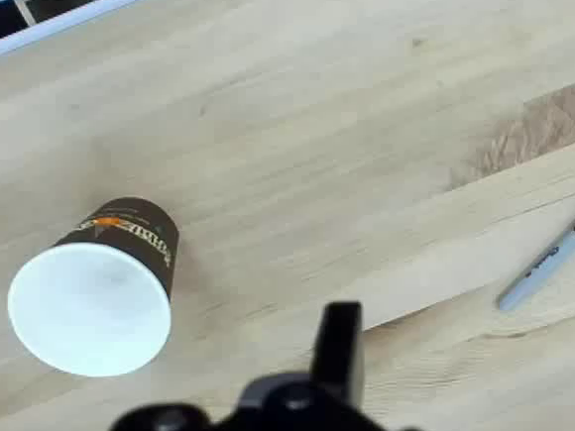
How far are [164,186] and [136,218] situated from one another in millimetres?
45

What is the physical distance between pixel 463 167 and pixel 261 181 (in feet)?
0.475

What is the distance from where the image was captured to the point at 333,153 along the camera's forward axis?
51.8 cm

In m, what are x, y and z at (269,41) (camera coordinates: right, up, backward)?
(-0.010, 0.113, -0.492)

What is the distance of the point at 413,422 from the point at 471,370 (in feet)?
0.229

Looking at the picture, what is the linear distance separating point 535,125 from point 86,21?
0.997ft

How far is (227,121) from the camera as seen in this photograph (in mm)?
514

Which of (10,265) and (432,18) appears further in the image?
(10,265)

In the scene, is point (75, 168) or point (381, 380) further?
point (381, 380)

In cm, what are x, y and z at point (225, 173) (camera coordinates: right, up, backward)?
(-4.1, 2.9, -52.9)

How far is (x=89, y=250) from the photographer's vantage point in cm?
43.4

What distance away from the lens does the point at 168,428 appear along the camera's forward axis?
107 mm

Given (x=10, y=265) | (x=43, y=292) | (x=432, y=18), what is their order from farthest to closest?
(x=10, y=265), (x=432, y=18), (x=43, y=292)

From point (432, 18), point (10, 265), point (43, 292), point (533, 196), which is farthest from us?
point (10, 265)

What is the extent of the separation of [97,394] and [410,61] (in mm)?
356

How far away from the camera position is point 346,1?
0.479 m

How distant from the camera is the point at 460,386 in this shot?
589 millimetres

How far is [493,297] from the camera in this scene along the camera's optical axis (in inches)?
21.86

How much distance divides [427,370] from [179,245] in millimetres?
220

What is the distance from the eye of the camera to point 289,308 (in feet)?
1.861

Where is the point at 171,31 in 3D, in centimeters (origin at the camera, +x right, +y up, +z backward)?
(-7.1, 11.7, -49.4)

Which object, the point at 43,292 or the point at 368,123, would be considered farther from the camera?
the point at 368,123

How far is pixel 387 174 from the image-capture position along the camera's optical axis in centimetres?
52.2
